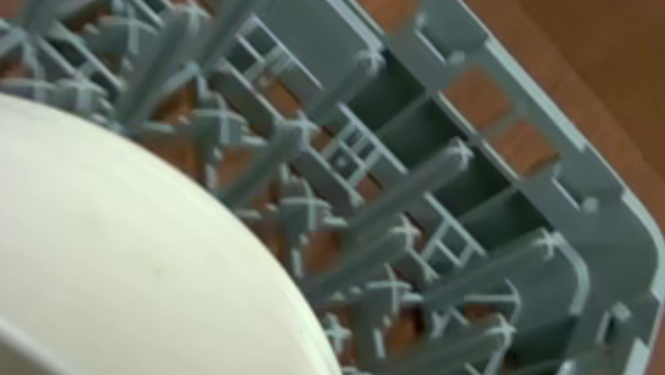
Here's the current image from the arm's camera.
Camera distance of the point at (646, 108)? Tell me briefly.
It's about 52.5cm away.
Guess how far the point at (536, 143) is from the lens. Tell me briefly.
It's about 33.6cm away.
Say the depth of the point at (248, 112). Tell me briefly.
Close to 34.4cm.
